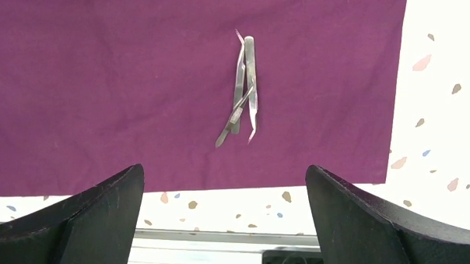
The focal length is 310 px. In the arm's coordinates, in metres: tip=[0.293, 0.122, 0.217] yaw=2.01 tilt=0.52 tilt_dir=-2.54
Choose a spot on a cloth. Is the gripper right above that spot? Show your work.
Cloth: pixel (106, 46)
Going straight down, the gripper lands at: (244, 83)
Offset right in the image: about -0.153 m
Offset up in the image: about 0.040 m
Image right, in the arm's axes = (cos(yaw), sin(yaw)) = (cos(2.01), sin(2.01)) = (-0.425, 0.905)
Image up, in the arm's axes = (-sin(yaw), cos(yaw)) = (-0.905, -0.425)
Move = offset right * image right + offset up * image up = -0.153 * (-0.425, 0.905) + 0.040 * (-0.905, -0.425) = (0.029, -0.155) m
New position = tip + move = (0.293, 0.122) + (0.029, -0.155) = (0.322, -0.033) m
Distance to move = sqrt(0.029^2 + (-0.155)^2) = 0.158 m
Lined up (within 0.02 m)? 0.158 >= 0.02, so no
